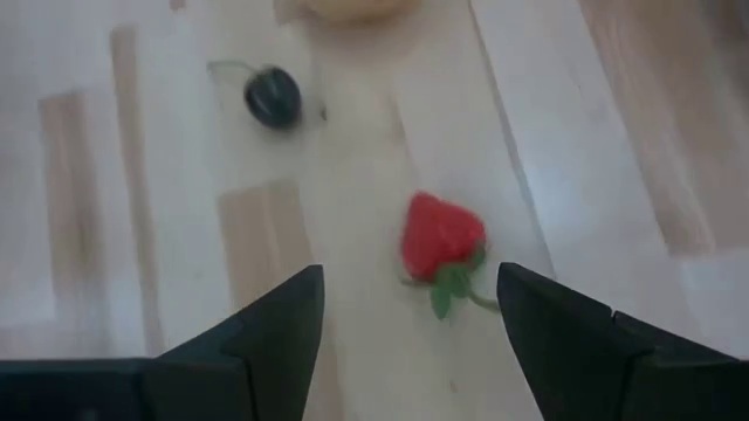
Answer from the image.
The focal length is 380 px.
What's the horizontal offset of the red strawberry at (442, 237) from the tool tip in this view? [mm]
right 12 mm
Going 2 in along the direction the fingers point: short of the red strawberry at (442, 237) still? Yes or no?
no
